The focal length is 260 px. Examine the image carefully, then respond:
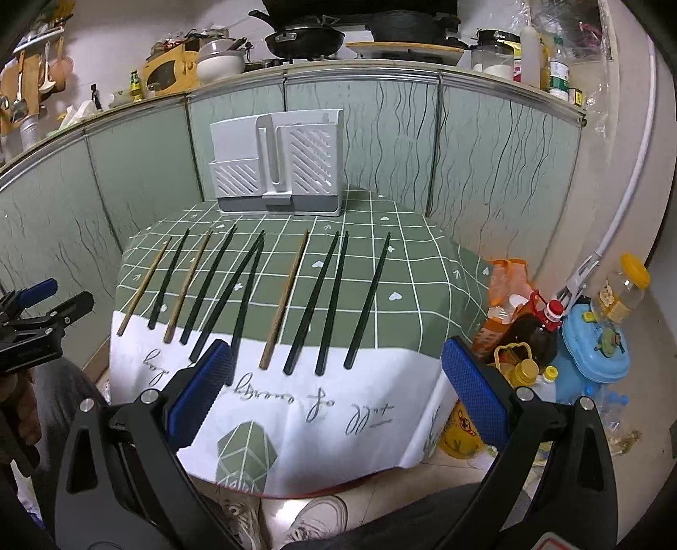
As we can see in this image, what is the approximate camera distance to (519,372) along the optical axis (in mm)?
330

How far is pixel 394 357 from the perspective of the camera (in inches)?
9.23

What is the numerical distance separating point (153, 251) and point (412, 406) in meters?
0.466

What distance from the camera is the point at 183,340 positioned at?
0.245m

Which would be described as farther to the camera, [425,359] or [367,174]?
[367,174]

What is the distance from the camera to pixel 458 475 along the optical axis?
0.445m

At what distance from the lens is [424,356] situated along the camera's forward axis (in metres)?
0.254

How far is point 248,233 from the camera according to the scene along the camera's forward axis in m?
0.415

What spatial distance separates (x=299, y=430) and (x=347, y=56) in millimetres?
1398

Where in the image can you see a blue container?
[593,351]

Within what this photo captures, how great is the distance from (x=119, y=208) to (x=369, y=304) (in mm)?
860

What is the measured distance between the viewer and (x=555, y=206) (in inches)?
21.78

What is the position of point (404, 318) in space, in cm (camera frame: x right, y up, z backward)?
(7.4, -5.2, -27.1)

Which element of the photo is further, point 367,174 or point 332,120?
point 367,174

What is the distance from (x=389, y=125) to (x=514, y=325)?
23.83 inches

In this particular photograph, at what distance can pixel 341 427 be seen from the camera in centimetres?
18.6

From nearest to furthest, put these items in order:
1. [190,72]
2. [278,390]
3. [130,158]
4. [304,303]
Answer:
[278,390] → [304,303] → [130,158] → [190,72]

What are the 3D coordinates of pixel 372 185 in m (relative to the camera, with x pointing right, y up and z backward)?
(0.111, 0.255, -0.752)
